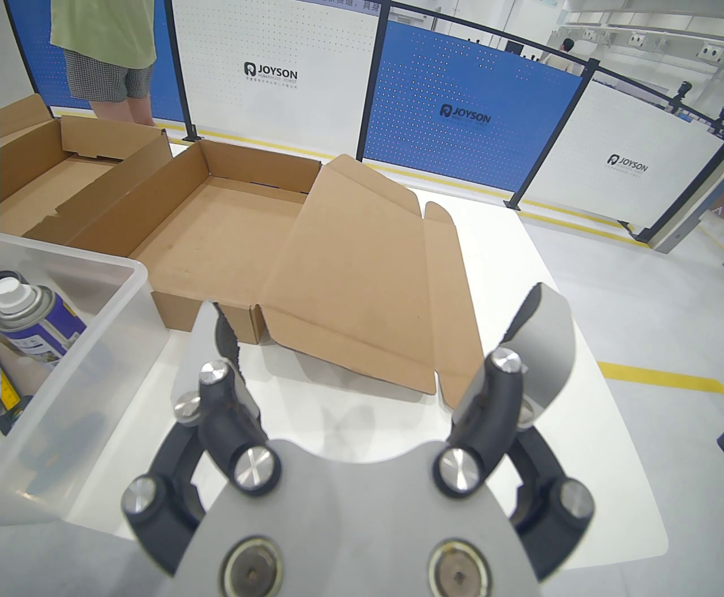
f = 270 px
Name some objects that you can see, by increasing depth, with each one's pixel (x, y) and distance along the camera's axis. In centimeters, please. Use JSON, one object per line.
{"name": "open cardboard box", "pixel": [340, 263], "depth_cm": 32.7}
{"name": "white partition panel", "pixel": [290, 74], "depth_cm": 195.6}
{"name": "blue partition panel", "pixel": [451, 107], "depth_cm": 201.5}
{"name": "white partition panel", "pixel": [619, 155], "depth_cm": 208.5}

